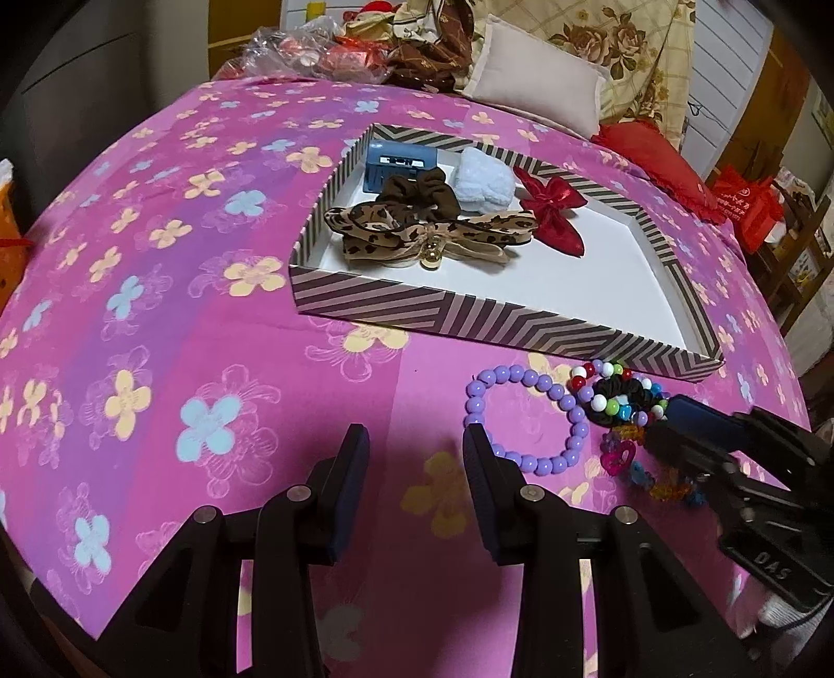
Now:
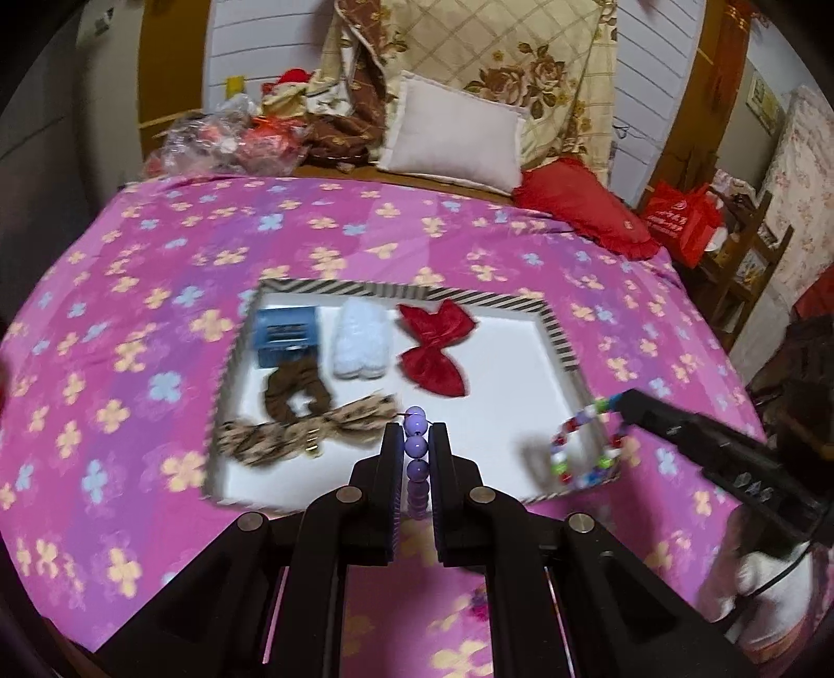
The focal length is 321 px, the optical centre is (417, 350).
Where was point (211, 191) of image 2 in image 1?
[296, 88]
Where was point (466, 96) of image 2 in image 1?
[550, 46]
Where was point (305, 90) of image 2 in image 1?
[392, 18]
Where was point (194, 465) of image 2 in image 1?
[268, 270]
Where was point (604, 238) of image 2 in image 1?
[678, 194]
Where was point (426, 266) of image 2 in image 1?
hidden
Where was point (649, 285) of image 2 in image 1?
[717, 245]
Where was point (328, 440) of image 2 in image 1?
[446, 258]
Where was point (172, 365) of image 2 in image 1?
[256, 187]
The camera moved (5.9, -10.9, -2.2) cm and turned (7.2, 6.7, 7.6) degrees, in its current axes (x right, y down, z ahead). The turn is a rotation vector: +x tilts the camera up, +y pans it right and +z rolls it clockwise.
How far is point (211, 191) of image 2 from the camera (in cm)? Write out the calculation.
In image 1: (296, 88)
Lens distortion: too large to triangulate
Depth ~ 50.5 cm
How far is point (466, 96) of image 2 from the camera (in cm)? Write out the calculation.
In image 1: (550, 46)
Lens distortion: too large to triangulate
Depth ~ 74.4 cm
